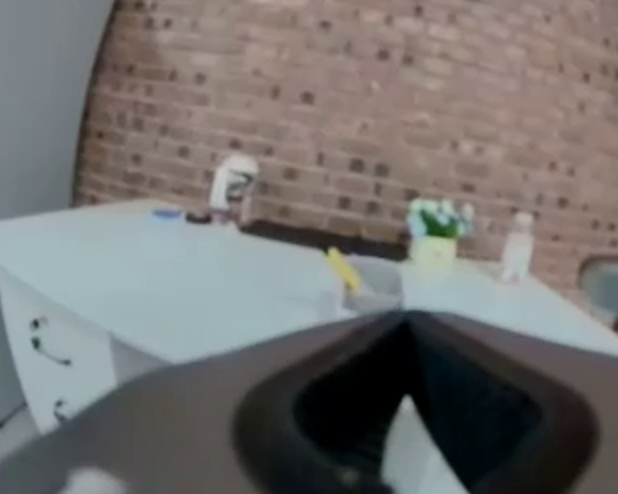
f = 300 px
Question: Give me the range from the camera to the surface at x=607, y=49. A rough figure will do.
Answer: About 55 cm.

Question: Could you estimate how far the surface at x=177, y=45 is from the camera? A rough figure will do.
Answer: About 83 cm.

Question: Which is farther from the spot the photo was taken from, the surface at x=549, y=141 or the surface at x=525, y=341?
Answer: The surface at x=549, y=141.

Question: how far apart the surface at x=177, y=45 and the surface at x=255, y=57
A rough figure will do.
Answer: About 28 cm.

